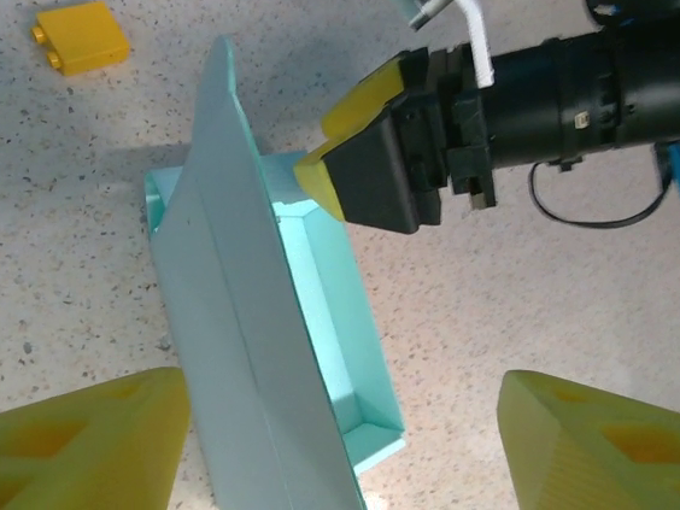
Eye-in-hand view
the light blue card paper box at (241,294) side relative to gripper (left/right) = left
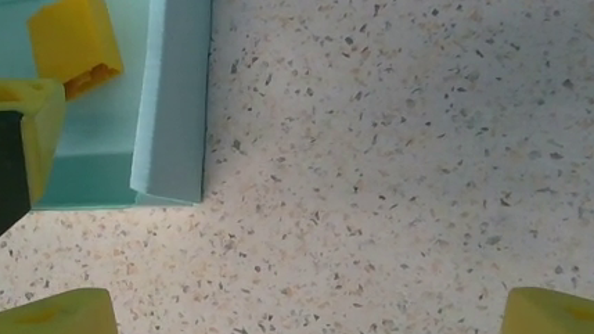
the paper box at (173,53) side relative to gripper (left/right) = left
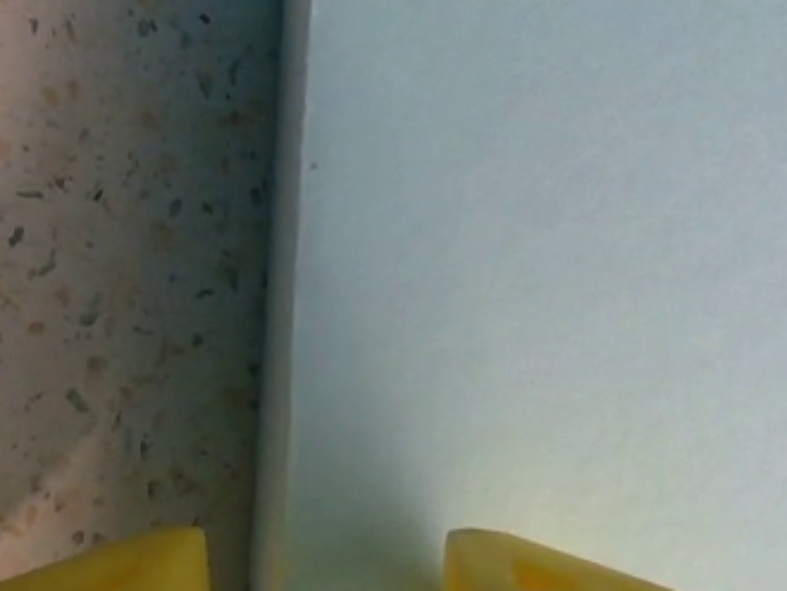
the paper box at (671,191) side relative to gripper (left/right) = right
